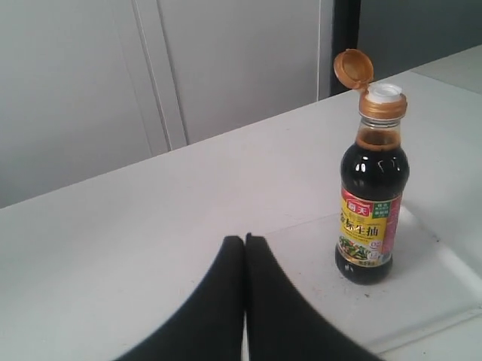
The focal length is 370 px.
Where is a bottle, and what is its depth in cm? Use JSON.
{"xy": [373, 169], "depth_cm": 36.0}
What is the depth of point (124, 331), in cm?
42.6
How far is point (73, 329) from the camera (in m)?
0.435
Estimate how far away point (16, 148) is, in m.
1.002
